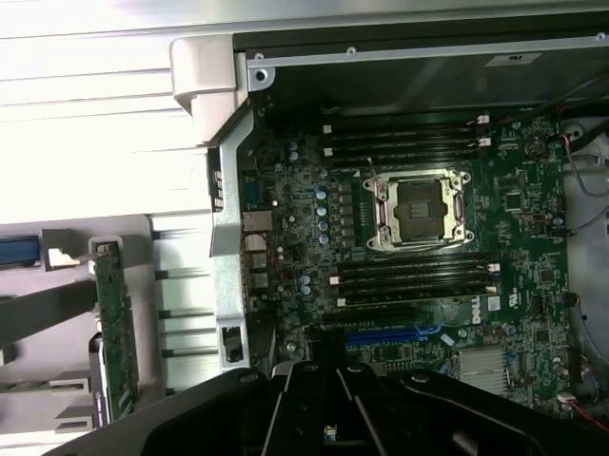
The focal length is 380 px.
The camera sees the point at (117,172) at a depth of 36.4cm.
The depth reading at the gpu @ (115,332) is 30.7cm.
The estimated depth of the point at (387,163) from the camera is 34.8cm.
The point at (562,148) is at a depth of 35.0cm.
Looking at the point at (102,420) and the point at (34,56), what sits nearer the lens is the point at (102,420).
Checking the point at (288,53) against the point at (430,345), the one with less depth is the point at (288,53).
